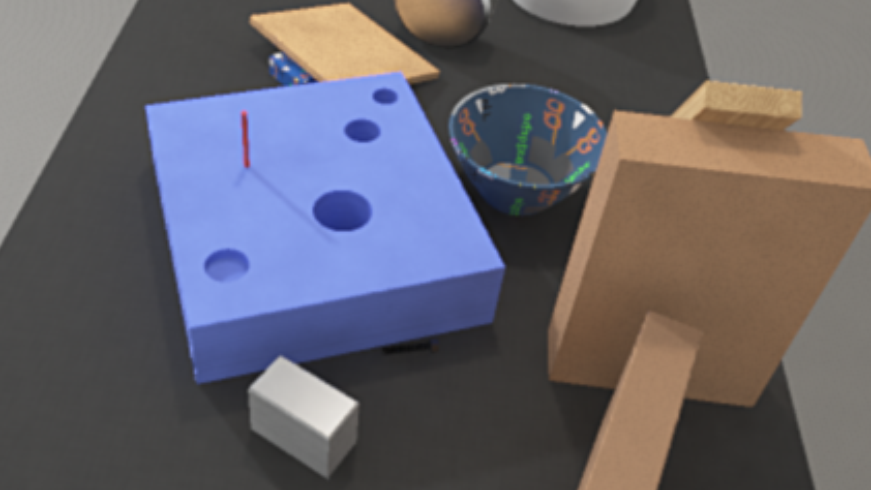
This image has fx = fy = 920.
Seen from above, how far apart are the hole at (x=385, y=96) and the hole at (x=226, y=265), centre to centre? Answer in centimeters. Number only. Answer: 19
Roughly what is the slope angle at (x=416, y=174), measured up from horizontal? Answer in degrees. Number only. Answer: 0
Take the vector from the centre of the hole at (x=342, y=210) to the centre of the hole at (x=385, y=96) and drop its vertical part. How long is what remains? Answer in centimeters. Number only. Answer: 12
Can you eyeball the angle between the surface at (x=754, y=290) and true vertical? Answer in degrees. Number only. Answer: 0
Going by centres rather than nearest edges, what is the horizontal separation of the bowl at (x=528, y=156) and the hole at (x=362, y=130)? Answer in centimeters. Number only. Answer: 12
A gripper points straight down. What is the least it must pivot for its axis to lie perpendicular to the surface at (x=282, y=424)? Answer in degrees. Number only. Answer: 89
